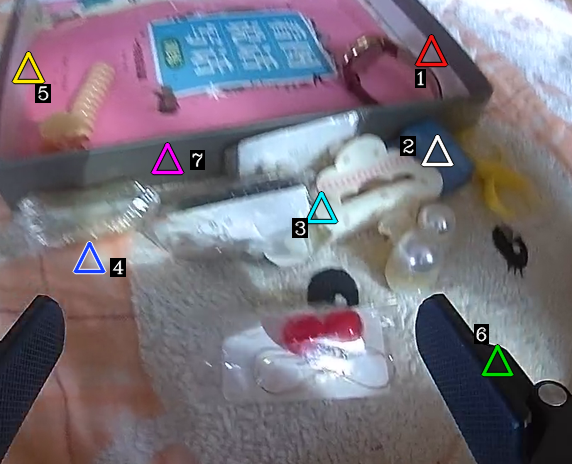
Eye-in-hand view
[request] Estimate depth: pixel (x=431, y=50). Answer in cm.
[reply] 30.1 centimetres.
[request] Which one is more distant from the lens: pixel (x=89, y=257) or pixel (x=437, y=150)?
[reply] Pixel (x=437, y=150).
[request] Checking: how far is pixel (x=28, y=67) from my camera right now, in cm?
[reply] 25.6 centimetres.
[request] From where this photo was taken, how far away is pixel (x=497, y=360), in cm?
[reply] 8.1 centimetres.
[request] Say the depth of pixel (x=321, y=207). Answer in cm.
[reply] 20.2 centimetres.
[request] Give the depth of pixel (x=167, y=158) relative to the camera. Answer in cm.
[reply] 20.5 centimetres.
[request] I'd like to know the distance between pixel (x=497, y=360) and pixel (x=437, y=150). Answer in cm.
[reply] 17.6 centimetres.
